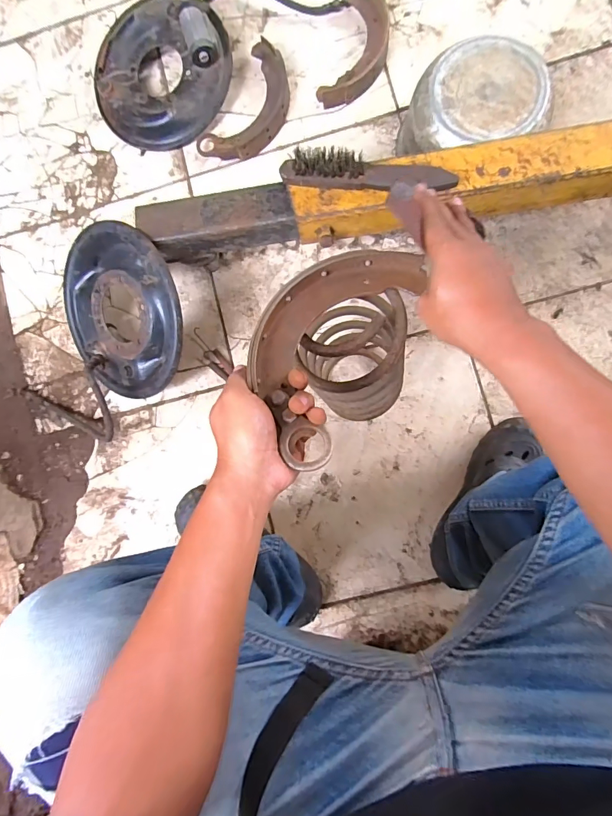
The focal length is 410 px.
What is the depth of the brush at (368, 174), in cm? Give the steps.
Edge pixels: (280, 167), (458, 176)
True size across the view ≈ 23.6 cm
Size in pixels = √((458 − 280)² + (176 − 167)²) = 178 px
Distance from the camera = focal length × true size / size in pixels = 410 × 23.6 / 178 = 54.4 cm
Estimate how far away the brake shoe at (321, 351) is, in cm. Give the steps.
Edge pixels: (353, 251), (301, 471)
True size across the view ≈ 20.9 cm
Size in pixels = √((353 − 301)² + (471 − 251)²) = 226 px
Distance from the camera = focal length × true size / size in pixels = 410 × 20.9 / 226 = 37.9 cm
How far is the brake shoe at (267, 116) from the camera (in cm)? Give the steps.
Edge pixels: (270, 42), (203, 157)
True size across the view ≈ 24.3 cm
Size in pixels = √((270 − 203)² + (157 − 42)²) = 133 px
Distance from the camera = focal length × true size / size in pixels = 410 × 24.3 / 133 = 74.9 cm
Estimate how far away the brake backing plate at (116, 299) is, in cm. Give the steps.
Edge pixels: (100, 221), (140, 399)
True size across the view ≈ 29.7 cm
Size in pixels = √((140 − 100)² + (399 − 221)²) = 182 px
Distance from the camera = focal length × true size / size in pixels = 410 × 29.7 / 182 = 66.9 cm
